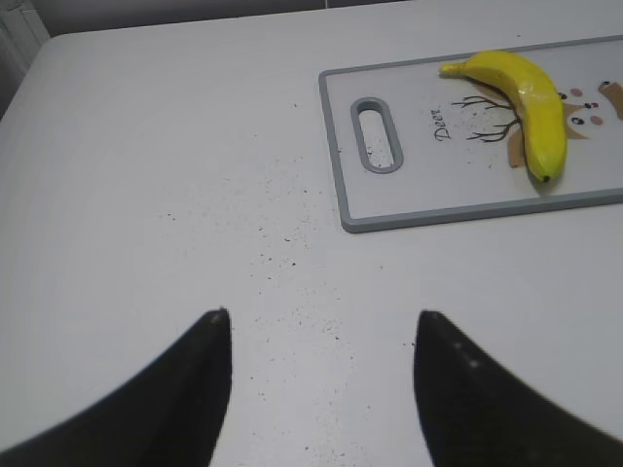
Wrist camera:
**Question:** How far must the jaws travel forward to reach the level of the cutting board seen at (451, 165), in centimetres? Answer in JSON.
**Answer:** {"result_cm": 33.0}

**Question:** Left or right of the claw is the cutting board? Answer in JSON.
**Answer:** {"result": "right"}

